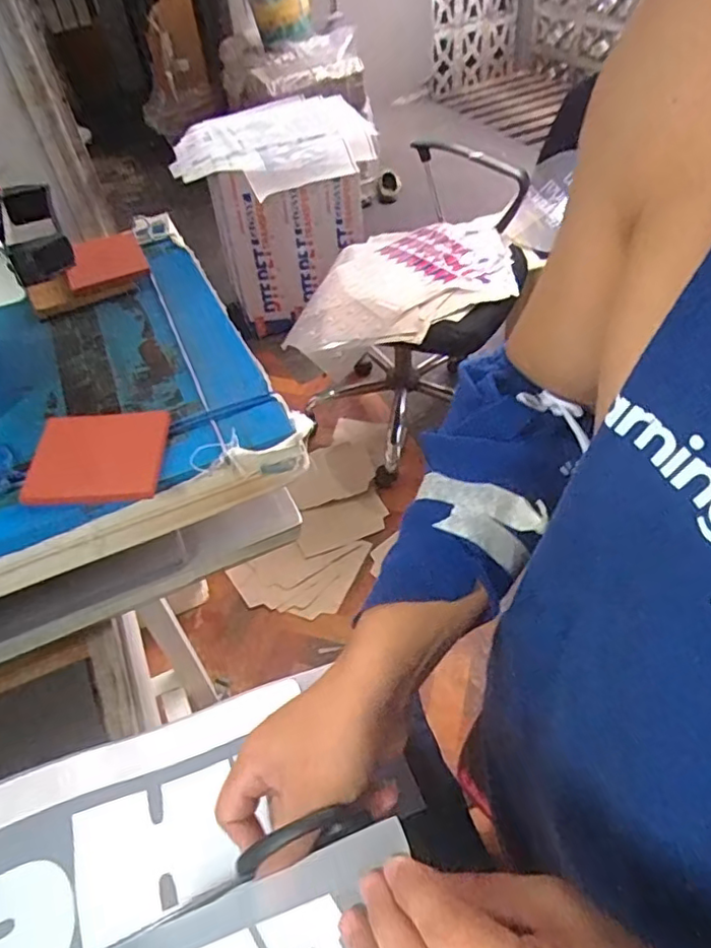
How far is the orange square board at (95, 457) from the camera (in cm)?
43.1
